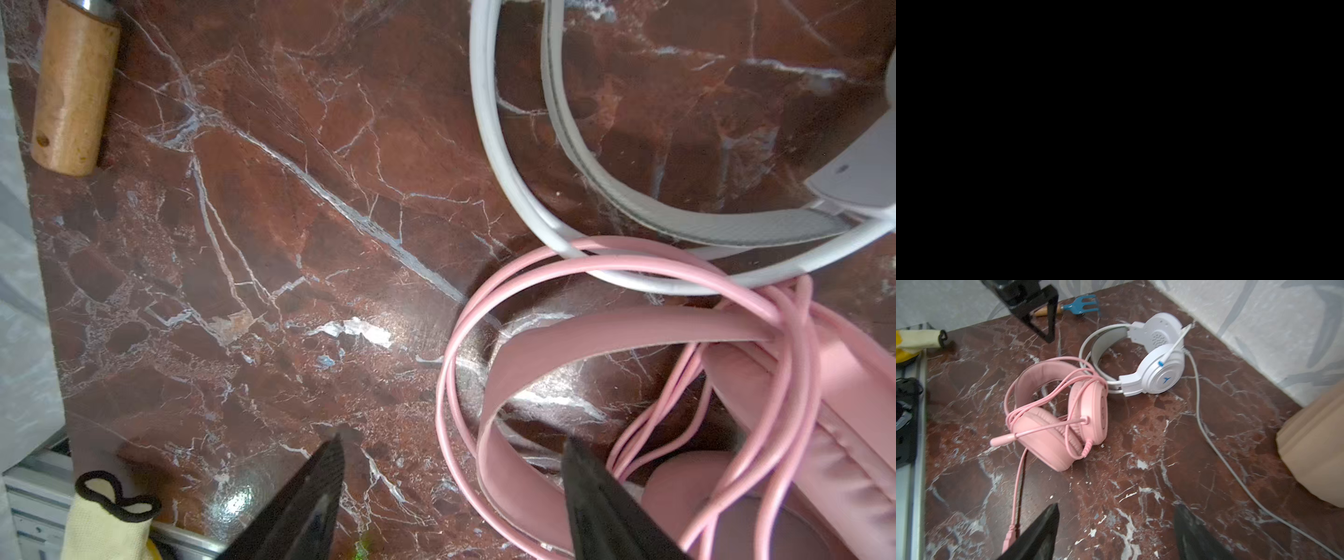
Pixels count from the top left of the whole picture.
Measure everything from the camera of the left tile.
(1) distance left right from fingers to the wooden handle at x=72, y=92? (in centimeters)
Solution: Estimate: 18 centimeters left.
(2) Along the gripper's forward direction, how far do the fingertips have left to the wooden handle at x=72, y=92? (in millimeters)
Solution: The wooden handle at x=72, y=92 is 116 millimeters ahead.
